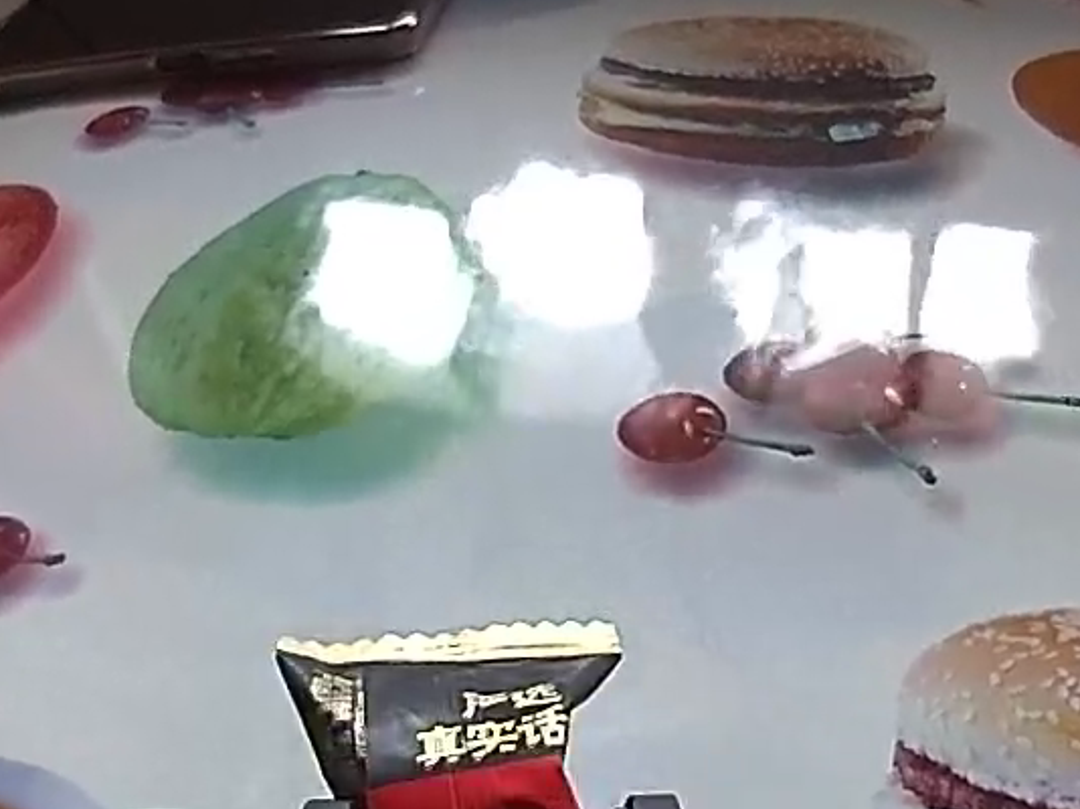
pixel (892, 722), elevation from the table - 0 mm.
